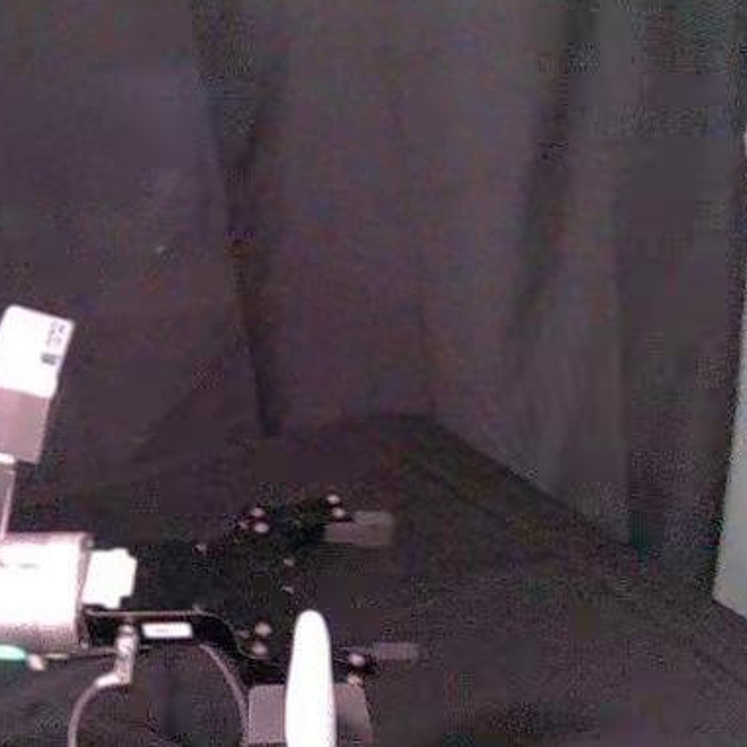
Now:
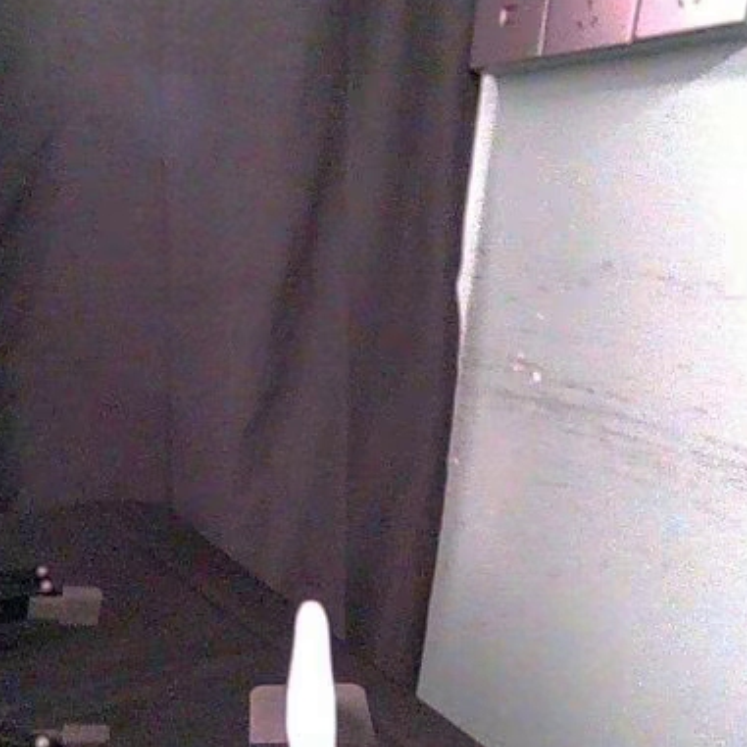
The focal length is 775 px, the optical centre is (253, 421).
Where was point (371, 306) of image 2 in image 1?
[641, 175]
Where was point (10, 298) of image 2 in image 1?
[258, 225]
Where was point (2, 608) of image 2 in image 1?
[302, 535]
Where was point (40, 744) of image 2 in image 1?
[354, 660]
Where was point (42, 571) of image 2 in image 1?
[332, 499]
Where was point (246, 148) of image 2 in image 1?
[483, 21]
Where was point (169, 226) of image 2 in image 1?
[407, 124]
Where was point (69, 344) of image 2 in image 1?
[317, 261]
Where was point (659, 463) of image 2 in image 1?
out of view
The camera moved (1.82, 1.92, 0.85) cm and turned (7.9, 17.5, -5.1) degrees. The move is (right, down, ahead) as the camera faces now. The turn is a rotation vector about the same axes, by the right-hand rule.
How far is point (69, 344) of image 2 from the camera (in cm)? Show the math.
Match in image 1: (317, 261)
Lens distortion: small
Corrected for the turn = (317, 261) rotated by (-7.9, -17.5, 5.1) degrees = (88, 364)
Disparity in y = 364 − 344 = 20 px
Pixels from centre = 364 − 421 = -57 px
Depth = (focal length × move down − pixels from centre × move ahead) / disparity = (775 × 1.92 − (-57) × 0.85) / 20 = (1488 − (-48.45)) / 20 = 1536.45 / 20 = 76.8 cm
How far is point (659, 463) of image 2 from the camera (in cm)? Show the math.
Match in image 1: out of view, so can't triangulate
Depth ≈ 68.2 cm
